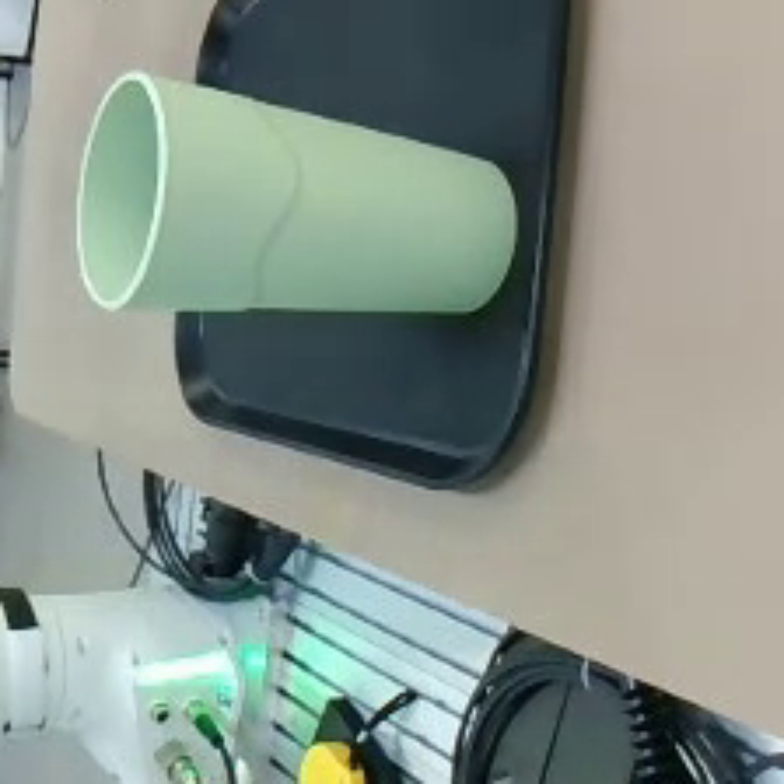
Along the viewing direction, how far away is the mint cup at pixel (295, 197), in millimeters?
It's roughly 439 mm from the lens.
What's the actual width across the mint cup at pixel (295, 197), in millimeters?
75 mm
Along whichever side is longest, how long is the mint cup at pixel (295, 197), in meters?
around 0.174 m
